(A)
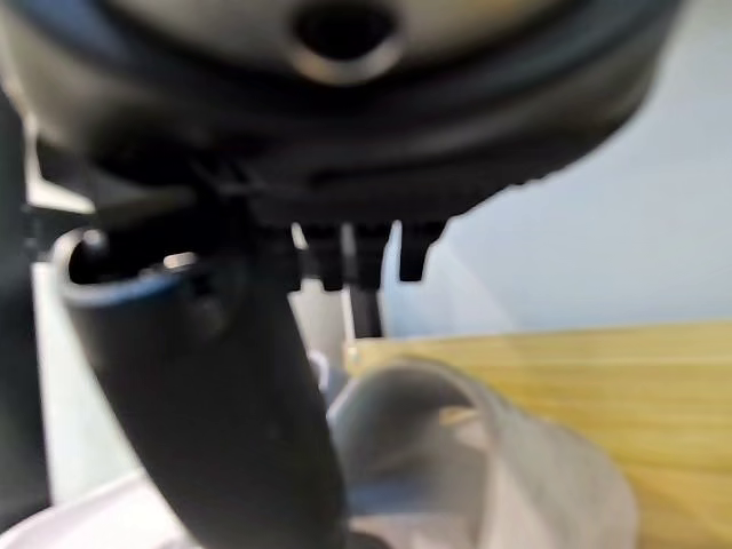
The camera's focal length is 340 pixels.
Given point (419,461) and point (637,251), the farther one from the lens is point (637,251).
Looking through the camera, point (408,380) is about 6.8 in away.
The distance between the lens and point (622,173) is 8.6 in.
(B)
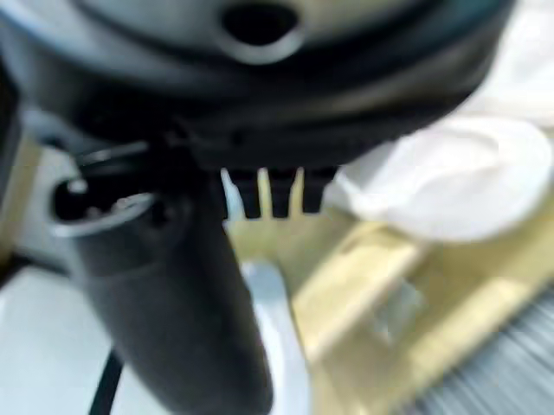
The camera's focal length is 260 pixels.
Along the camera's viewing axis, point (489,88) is 7.4 in out.
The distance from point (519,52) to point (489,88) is 1.2 in.
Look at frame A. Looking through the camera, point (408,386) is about 6.8 in away.
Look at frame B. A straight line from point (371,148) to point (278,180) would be 3.1 in long.
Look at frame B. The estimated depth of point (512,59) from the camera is 7.2 in.
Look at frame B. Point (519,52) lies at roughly 7.1 in from the camera.
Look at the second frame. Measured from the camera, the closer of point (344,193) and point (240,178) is point (240,178).
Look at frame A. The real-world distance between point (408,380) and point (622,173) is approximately 7.5 in.
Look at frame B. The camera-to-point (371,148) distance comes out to 2.5 in.
